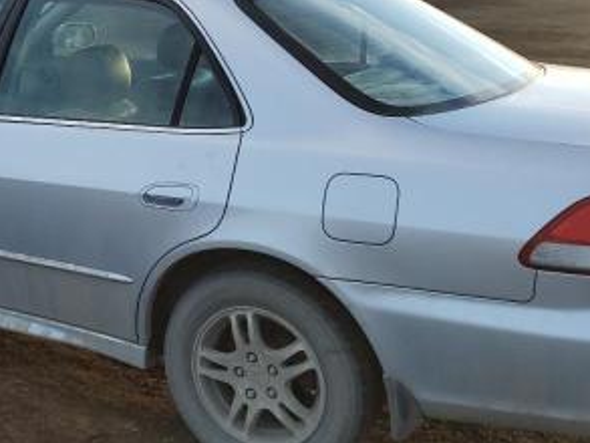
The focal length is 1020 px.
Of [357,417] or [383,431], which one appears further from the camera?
[383,431]

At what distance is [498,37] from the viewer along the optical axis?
13709 mm

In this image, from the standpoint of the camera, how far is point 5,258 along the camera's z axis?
11.1ft

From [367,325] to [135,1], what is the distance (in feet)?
4.37

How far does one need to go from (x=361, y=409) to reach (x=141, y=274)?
2.53 feet

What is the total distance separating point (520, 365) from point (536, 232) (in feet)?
1.15

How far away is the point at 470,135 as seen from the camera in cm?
283

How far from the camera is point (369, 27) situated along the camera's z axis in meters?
3.46

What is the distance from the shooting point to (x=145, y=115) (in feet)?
10.4

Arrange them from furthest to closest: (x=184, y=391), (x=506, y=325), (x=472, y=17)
1. (x=472, y=17)
2. (x=184, y=391)
3. (x=506, y=325)

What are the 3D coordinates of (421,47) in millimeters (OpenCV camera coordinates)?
(422, -589, 3504)

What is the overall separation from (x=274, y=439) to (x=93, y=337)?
0.70 meters

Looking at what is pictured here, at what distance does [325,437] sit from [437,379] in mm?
407

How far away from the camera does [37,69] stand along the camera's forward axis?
135 inches

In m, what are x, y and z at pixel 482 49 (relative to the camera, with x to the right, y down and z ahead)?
(0.66, -0.62, 3.73)

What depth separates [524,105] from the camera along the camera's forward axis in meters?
3.18

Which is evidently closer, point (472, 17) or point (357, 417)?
point (357, 417)

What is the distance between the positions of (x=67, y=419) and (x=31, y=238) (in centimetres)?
66

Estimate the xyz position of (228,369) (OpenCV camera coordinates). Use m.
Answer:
(-0.21, 0.45, 3.14)

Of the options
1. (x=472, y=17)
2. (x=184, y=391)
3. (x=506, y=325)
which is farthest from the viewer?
(x=472, y=17)

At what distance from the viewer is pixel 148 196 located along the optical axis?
3.04m

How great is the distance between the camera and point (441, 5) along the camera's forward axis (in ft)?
61.9
